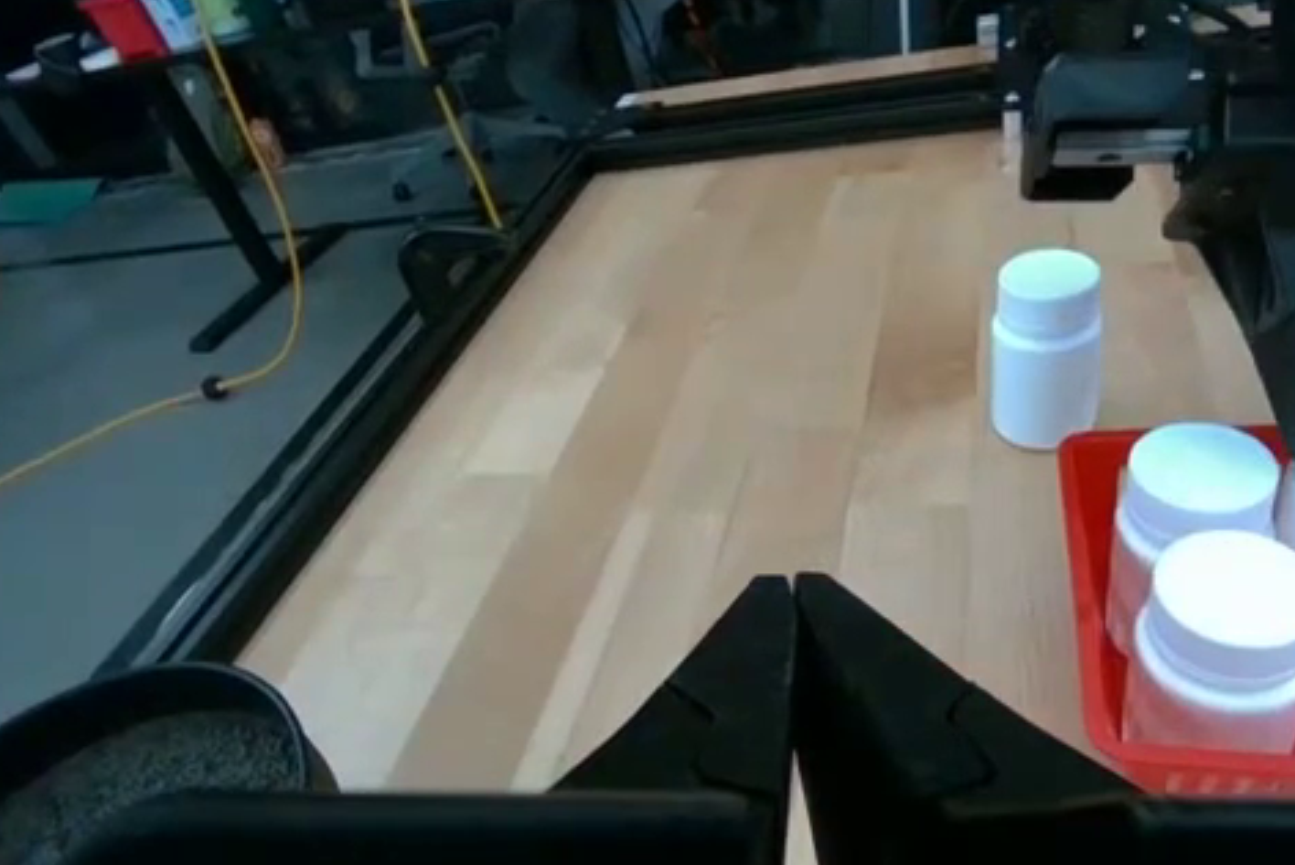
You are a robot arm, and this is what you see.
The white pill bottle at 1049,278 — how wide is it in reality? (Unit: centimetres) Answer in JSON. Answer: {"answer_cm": 3.7}
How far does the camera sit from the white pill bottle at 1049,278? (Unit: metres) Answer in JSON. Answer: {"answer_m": 0.312}
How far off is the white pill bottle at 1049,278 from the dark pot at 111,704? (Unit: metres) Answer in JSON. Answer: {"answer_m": 0.310}
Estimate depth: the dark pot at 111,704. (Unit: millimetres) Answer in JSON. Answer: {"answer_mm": 219}
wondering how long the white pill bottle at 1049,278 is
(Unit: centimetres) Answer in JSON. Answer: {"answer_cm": 7.4}
